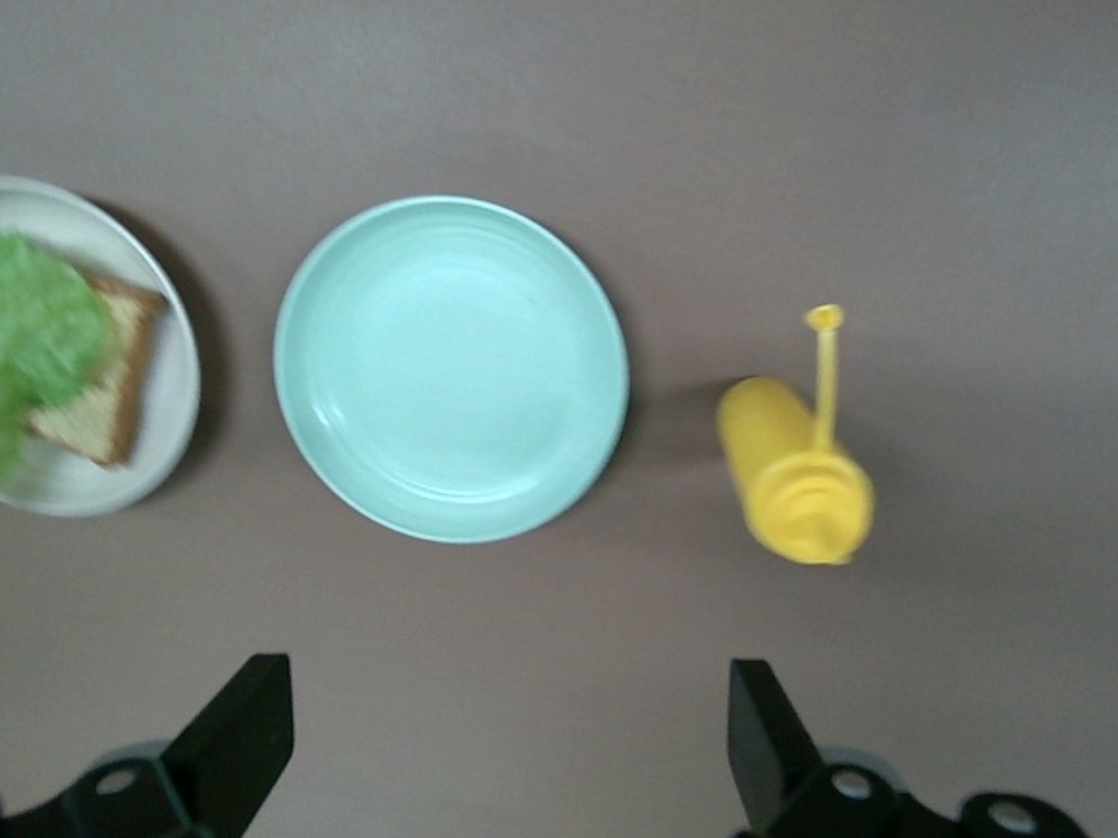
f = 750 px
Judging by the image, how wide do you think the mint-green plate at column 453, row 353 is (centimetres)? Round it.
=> Just about 20 centimetres.
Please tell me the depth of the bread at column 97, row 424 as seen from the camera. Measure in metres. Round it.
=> I'd estimate 0.45 metres.
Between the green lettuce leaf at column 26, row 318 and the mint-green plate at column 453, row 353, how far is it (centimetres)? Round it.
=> I'd say 24 centimetres.
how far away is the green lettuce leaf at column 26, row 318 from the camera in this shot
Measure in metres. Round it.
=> The green lettuce leaf at column 26, row 318 sits about 0.41 metres away.
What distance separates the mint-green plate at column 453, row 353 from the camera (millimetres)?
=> Looks like 435 millimetres.
